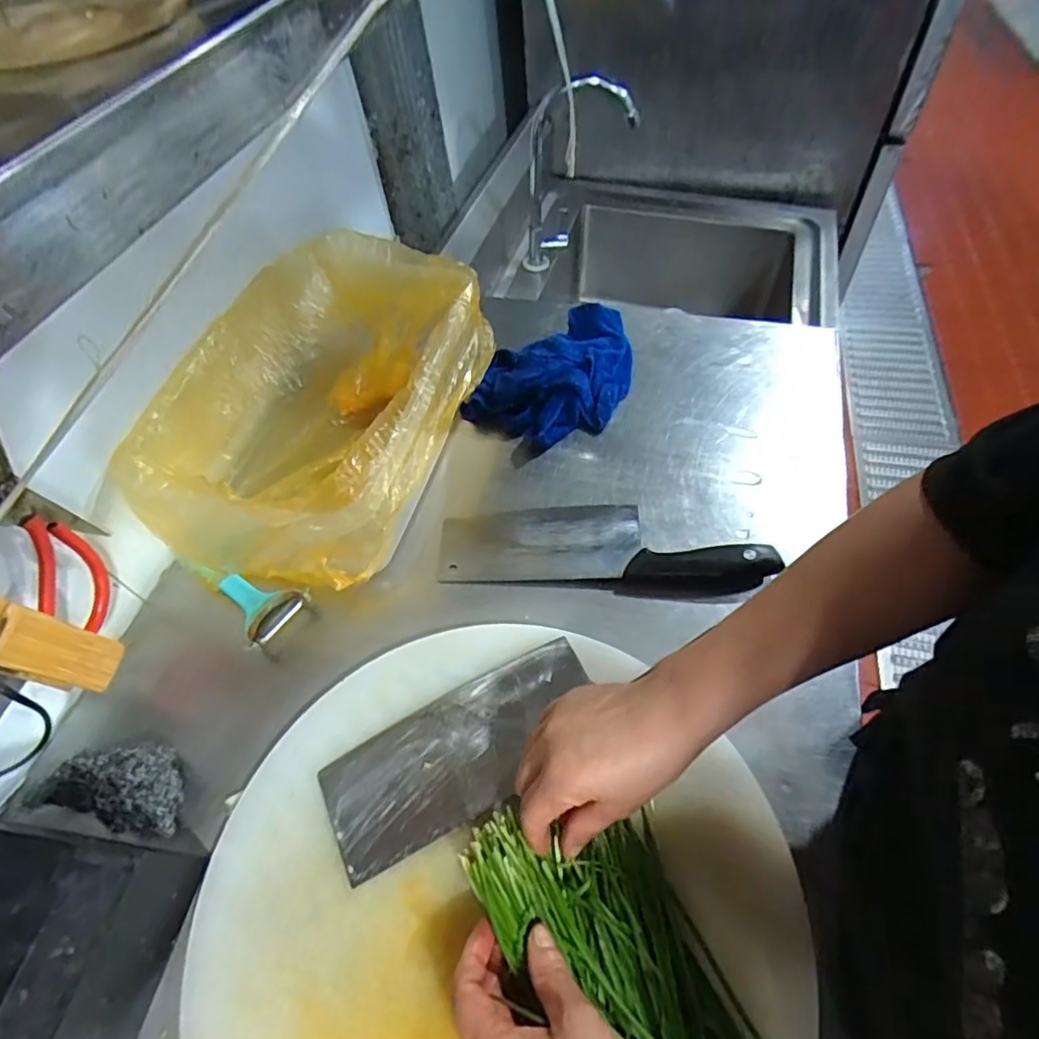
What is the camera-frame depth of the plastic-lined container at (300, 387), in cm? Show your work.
Edges: (388, 239), (217, 573)
True span across the line of sight: about 36.0 cm
Span in the image = sqrt((388 - 217)^2 + (573 - 239)^2) = 375 px
Focal length: about 580 px
Distance = focal length * true span / span in the image = 580 * 36.0 / 375 = 55.7 cm
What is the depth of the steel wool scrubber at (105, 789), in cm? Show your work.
Edges: (28, 801), (180, 825)
True span across the line of sight: about 10.9 cm
Span in the image = sqrt((180 - 28)^2 + (825 - 801)^2) = 154 px
Distance = focal length * true span / span in the image = 580 * 10.9 / 154 = 41.1 cm
